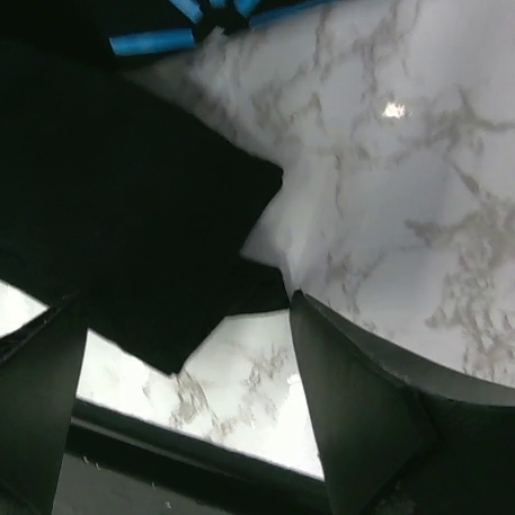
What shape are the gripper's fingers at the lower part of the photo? The fingers are broad at the base and taper to points.
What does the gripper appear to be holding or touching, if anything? Apparently the edge of a black, cloth-like item
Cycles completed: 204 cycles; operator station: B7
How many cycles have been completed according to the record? The record states that 204 cycles have been completed.
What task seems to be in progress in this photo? Apparently handling or folding fabric
The distance from the gripper fingertips to the black cloth at (62, 177) is what? 5.9 cm
